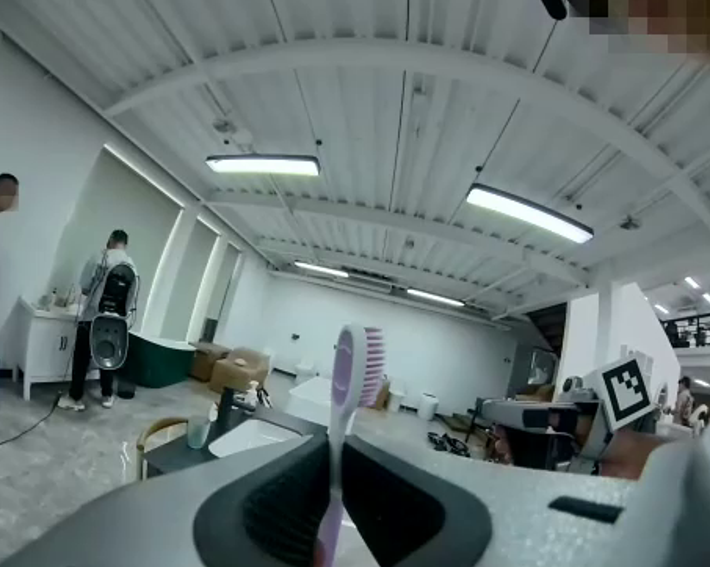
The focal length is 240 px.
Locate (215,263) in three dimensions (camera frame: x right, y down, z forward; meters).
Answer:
(-2.522, -0.423, 3.908)

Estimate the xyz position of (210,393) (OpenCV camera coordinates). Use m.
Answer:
(-1.953, 1.463, 2.617)

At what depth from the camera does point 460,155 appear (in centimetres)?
180.1

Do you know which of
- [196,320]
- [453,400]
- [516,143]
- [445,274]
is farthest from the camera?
[453,400]

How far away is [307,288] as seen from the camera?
542.1 cm

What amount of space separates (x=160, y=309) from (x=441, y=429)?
5.271 meters

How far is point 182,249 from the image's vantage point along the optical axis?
3048mm

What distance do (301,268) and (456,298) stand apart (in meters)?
3.368

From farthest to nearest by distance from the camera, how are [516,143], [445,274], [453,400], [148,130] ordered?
[453,400], [445,274], [148,130], [516,143]

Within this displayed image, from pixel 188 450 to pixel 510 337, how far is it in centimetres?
651.8

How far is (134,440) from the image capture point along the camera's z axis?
3.617 feet

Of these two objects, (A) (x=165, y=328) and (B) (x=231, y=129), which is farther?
(A) (x=165, y=328)

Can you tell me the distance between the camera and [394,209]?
110.96 inches

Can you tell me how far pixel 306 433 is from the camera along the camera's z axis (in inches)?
38.35

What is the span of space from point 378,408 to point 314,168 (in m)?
4.558

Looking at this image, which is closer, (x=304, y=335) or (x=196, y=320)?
(x=196, y=320)

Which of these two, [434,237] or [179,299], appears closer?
[434,237]

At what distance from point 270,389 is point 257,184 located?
335.4 centimetres

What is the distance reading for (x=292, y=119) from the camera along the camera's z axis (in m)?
1.801

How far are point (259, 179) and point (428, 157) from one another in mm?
1993

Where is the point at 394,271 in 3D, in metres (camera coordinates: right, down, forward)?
(0.726, -0.224, 4.411)

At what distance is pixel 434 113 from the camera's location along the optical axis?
1.504 m

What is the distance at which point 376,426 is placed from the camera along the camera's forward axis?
3.413 meters
